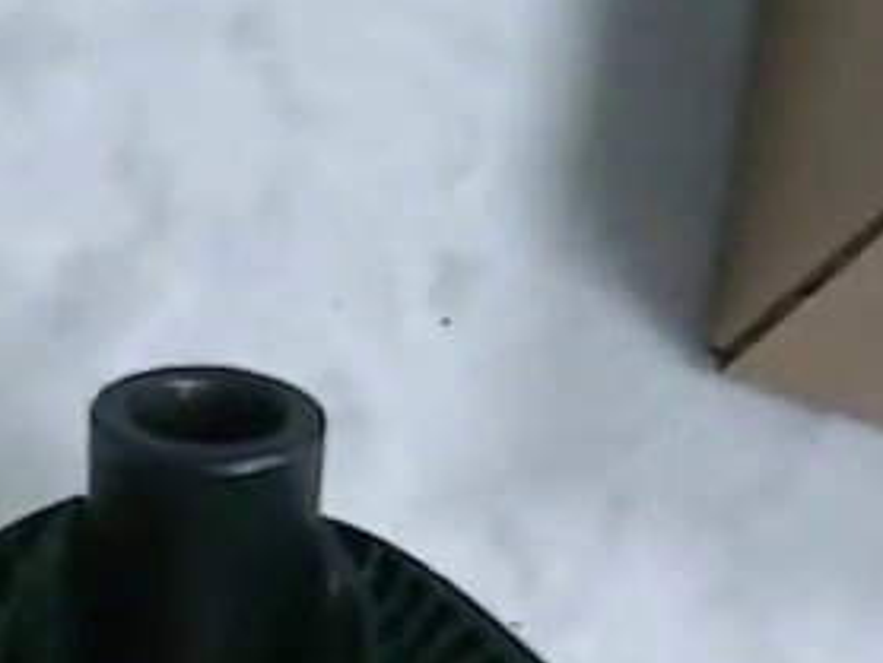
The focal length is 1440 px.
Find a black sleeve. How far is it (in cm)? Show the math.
Pixel: (204, 610)
Opposite edges: (74, 604), (357, 604)
Apparent size = 357 - 74 = 283 px
True size ≈ 2.3 cm
Distance = focal length * true size / apparent size = 1440 * 2.3 / 283 = 11.7 cm
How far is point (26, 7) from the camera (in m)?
0.195
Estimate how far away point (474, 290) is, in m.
0.182
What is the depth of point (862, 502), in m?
0.174
